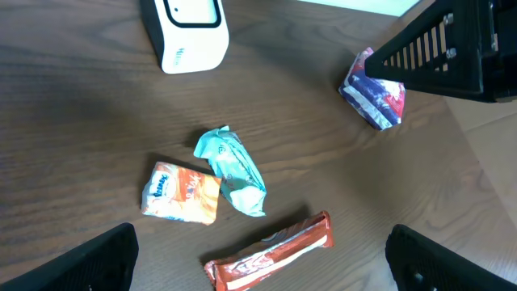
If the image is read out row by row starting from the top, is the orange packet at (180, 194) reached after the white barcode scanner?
yes
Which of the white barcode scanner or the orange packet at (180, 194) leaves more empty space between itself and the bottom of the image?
the white barcode scanner
